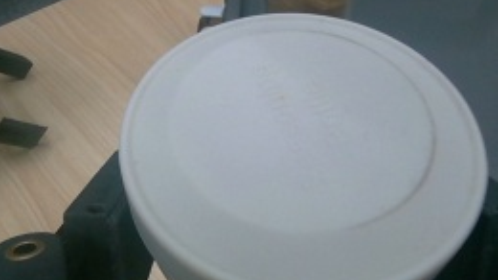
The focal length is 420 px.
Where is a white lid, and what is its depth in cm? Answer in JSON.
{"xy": [305, 167], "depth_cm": 6.5}
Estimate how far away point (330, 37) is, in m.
0.08
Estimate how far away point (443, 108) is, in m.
0.07
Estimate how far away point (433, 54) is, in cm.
25.1
